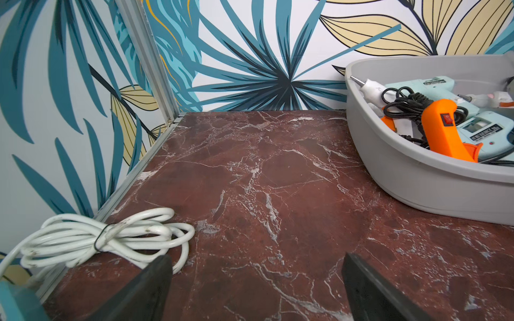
The box near (417, 183): left or right of the hand?
a: left
b: right
b
how far forward along the gripper's axis is the box near (417, 183) relative to the finger tips
a: 31 millimeters
b: 94 millimeters
c: 54 millimeters
b
